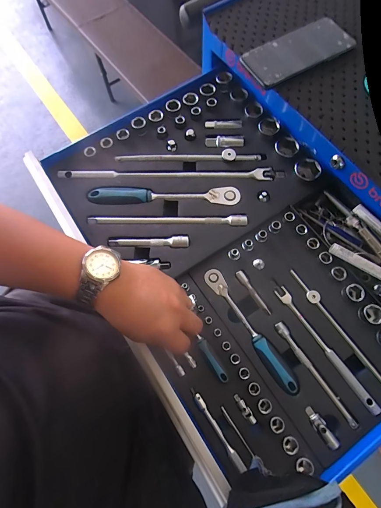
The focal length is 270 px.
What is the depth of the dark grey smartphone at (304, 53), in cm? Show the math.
Edge pixels: (249, 73), (343, 29)
Actual span parallel to the image plane ≈ 15.1 cm
Span in pixels = √((343 − 249)² + (73 − 29)²) = 104 px
Distance from the camera = focal length × actual span / span in pixels = 270 × 15.1 / 104 = 39.2 cm
